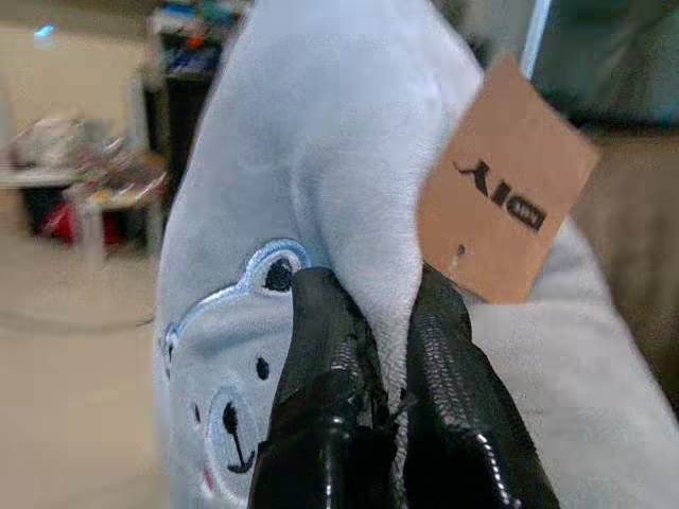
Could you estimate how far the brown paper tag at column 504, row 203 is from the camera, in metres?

about 0.131m

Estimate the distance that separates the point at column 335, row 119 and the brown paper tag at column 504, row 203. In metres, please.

about 0.063m

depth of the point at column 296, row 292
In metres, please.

about 0.081m

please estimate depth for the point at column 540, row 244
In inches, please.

about 5.5in

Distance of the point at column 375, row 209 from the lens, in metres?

about 0.078m

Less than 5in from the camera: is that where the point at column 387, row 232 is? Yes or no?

yes

